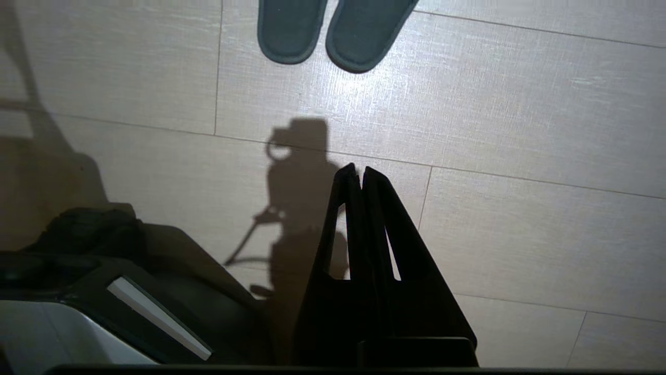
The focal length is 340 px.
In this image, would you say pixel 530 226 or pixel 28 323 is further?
pixel 530 226

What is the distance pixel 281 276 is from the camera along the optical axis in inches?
20.81

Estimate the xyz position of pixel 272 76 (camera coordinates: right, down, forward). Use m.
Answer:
(-0.084, -0.150, 0.456)

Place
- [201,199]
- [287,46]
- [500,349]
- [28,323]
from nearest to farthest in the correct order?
[28,323] < [287,46] < [201,199] < [500,349]

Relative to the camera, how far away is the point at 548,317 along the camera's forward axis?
545 millimetres

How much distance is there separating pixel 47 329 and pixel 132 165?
0.271 meters

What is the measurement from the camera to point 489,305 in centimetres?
53.9

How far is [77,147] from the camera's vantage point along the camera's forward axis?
481 millimetres

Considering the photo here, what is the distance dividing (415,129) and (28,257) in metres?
0.457

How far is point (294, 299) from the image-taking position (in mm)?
541

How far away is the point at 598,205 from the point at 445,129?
0.264 meters

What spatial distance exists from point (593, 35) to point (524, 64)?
3.68 inches

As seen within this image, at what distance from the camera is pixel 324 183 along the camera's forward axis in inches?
19.37

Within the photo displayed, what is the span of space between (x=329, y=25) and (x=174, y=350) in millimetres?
408

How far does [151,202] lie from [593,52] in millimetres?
653

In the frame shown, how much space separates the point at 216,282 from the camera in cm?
53.2

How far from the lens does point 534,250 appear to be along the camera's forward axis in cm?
51.5

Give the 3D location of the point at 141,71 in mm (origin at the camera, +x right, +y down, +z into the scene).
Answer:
(-263, -157, 455)

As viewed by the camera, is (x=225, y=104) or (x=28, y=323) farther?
(x=225, y=104)

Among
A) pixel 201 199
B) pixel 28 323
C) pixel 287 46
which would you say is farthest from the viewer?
pixel 201 199

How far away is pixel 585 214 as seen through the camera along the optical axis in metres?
0.500

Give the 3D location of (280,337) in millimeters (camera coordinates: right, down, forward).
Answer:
(-90, 251, 558)

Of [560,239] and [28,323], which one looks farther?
[560,239]
